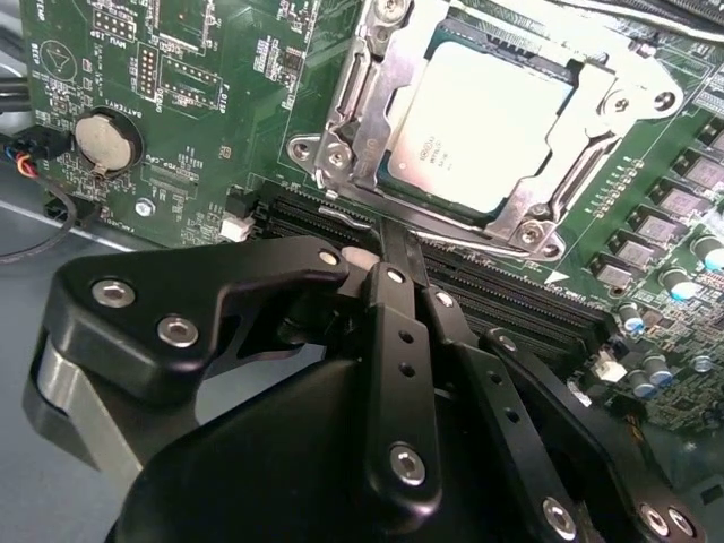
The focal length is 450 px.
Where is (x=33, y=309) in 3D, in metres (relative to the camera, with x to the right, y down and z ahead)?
(-0.109, 0.013, 0.148)

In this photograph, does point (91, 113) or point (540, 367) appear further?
point (91, 113)

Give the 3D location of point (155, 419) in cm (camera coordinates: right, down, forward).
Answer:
(-3.0, 2.2, 6.5)

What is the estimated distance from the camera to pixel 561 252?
0.161 meters

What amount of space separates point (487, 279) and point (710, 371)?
10.6 centimetres

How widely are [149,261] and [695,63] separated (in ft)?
0.484

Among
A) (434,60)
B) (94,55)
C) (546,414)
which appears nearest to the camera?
(546,414)

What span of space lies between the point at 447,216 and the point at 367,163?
33 millimetres

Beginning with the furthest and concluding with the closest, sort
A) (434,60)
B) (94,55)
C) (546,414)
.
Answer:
(94,55) > (434,60) > (546,414)

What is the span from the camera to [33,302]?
0.150 meters

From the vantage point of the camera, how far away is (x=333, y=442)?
7.0cm

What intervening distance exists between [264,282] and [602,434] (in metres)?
0.078

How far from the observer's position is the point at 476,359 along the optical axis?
97 mm

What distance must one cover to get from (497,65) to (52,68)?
0.476 ft

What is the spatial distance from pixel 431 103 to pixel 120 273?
0.097 m

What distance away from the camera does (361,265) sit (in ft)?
0.398

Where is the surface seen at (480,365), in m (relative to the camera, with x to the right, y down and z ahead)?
(0.026, 0.021, 0.095)

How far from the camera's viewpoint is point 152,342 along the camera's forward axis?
0.065 metres

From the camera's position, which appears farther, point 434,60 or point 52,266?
point 52,266

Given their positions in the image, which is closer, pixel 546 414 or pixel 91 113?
pixel 546 414

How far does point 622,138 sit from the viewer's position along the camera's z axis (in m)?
0.137

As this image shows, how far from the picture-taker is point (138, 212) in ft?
0.578

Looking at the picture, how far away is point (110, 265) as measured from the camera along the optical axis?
74mm
